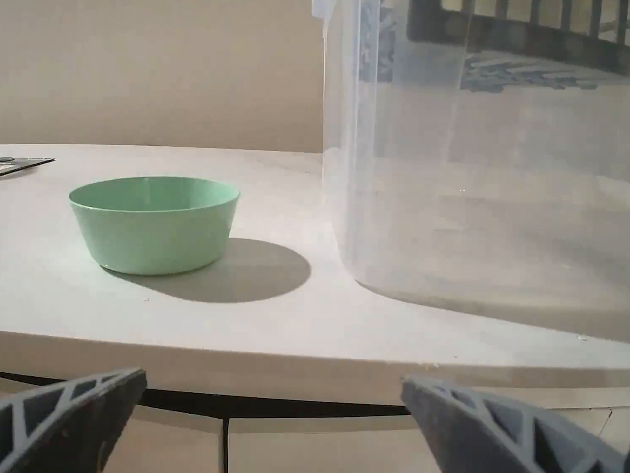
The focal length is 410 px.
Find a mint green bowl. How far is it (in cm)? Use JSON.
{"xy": [154, 222], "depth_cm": 23.6}
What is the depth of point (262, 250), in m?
0.32
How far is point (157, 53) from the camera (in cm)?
107.3
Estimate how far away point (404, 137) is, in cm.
20.9
